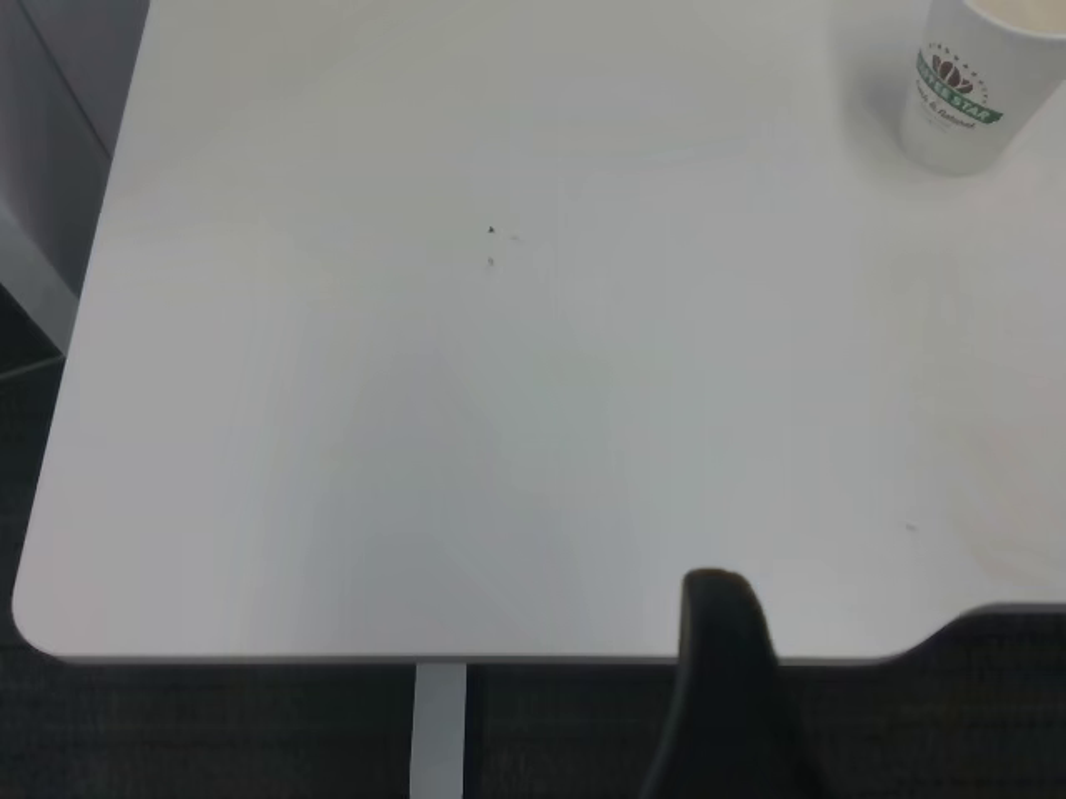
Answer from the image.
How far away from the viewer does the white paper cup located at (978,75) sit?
~20.5 inches

